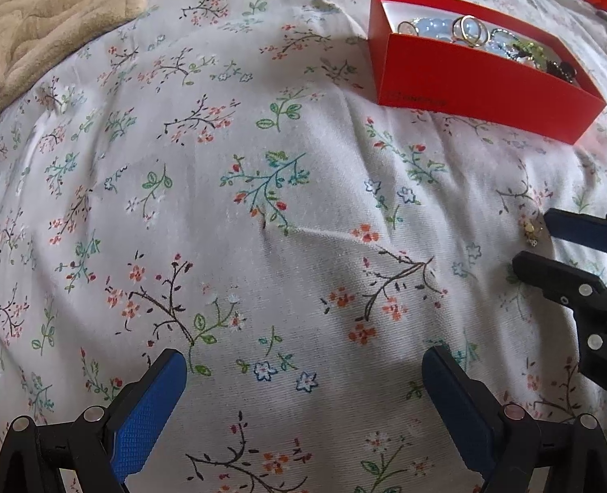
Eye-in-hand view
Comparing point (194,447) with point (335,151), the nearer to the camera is point (194,447).
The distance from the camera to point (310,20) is 8 in.
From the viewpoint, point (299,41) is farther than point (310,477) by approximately 4 in.
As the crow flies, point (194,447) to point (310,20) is 13 in.
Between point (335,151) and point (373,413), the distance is 5 in.
